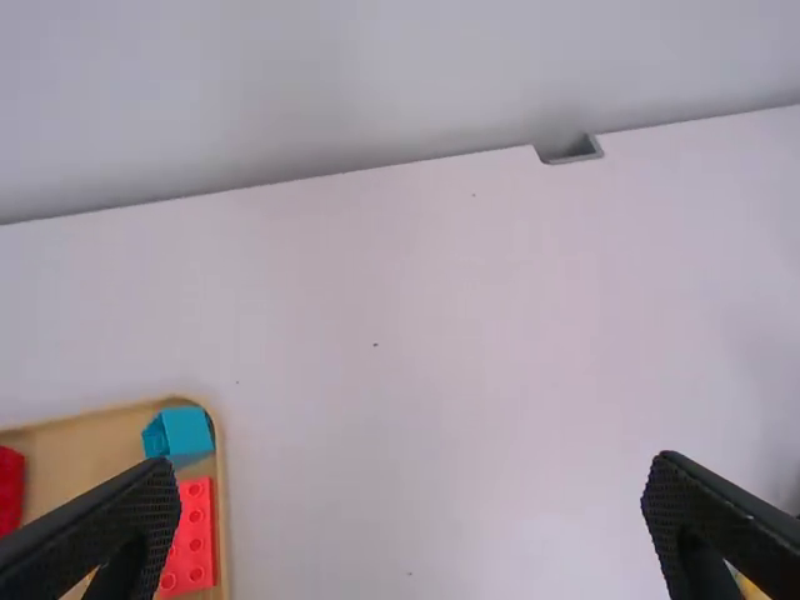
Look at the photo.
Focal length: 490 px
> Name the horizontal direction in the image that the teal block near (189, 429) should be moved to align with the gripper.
right
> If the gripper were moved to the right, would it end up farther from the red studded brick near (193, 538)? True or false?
true
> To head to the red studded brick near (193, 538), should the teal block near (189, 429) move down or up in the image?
down
